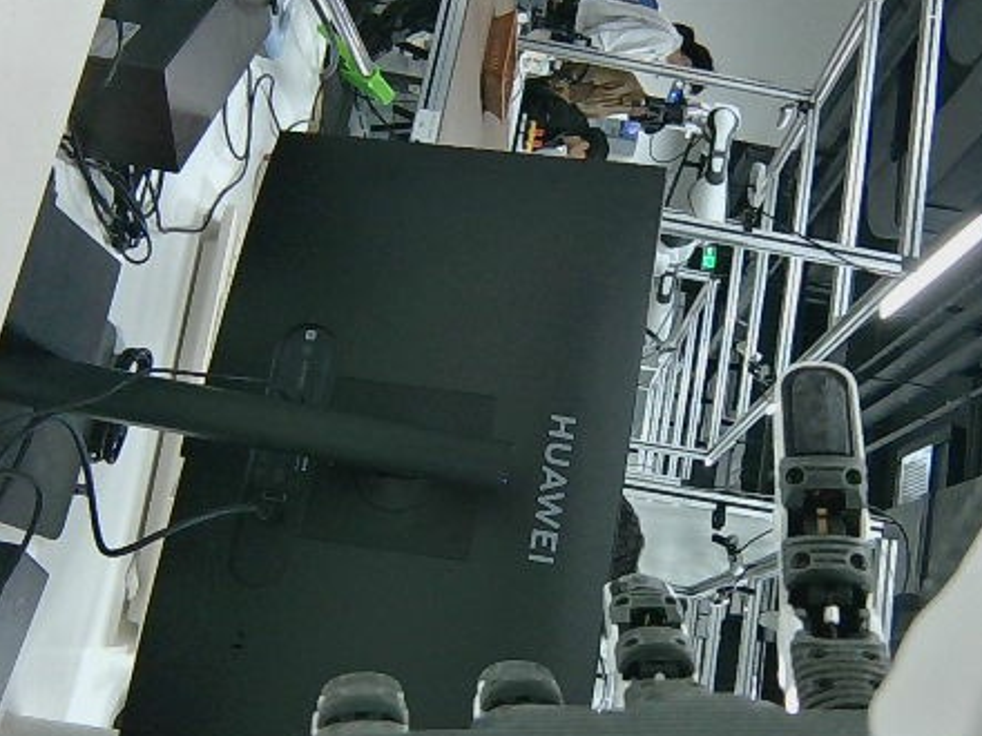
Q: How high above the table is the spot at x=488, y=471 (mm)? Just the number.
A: 243
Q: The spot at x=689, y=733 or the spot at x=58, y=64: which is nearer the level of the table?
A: spot at x=58, y=64
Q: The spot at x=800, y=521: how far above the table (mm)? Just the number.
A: 324
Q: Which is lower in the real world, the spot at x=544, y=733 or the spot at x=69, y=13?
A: spot at x=69, y=13
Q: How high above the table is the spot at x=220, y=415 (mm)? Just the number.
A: 76
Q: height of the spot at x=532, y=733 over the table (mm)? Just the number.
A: 267
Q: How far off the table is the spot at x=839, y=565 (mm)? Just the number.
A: 329
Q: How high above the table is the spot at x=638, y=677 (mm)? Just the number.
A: 291
